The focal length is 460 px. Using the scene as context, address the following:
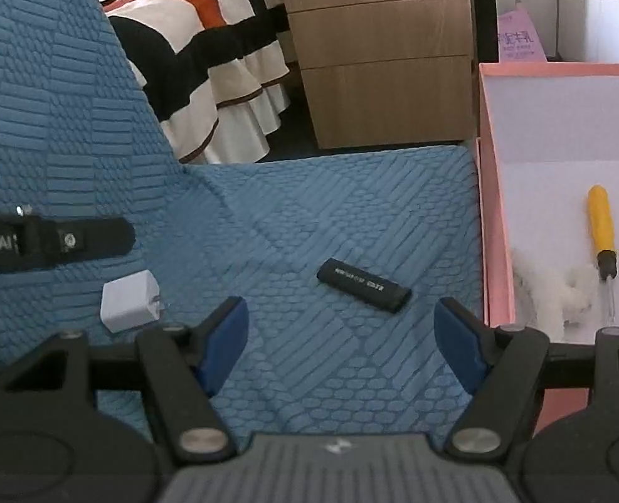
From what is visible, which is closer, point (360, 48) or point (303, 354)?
point (303, 354)

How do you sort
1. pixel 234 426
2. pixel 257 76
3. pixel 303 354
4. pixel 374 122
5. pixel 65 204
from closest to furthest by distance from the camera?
pixel 234 426 < pixel 303 354 < pixel 65 204 < pixel 257 76 < pixel 374 122

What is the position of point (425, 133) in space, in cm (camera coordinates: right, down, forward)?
(29.4, -29.9, 112.3)

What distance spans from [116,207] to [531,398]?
0.488 metres

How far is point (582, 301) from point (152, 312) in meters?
0.372

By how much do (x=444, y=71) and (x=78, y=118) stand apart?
2.755 ft

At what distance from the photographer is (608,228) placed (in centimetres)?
34.9

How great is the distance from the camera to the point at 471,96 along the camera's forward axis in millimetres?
1025

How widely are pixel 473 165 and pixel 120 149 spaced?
39.5 cm

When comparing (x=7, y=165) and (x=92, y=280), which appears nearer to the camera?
(x=7, y=165)

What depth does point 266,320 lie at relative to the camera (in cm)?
40.2

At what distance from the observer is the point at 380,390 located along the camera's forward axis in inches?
13.04

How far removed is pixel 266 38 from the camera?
3.109 ft

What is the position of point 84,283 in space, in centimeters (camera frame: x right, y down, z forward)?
(-22.7, 3.7, 42.8)

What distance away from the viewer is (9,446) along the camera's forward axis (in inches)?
2.07

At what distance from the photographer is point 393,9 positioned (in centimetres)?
89.4

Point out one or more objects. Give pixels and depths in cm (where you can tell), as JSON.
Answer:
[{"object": "wooden drawer cabinet", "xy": [384, 27], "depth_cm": 93.1}, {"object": "white charger plug", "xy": [127, 301], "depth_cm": 41.7}, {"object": "black USB stick", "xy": [364, 286], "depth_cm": 38.8}, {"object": "pink box", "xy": [485, 209]}, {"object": "yellow screwdriver", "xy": [602, 225], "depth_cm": 35.3}]

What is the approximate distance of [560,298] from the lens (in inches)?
11.84
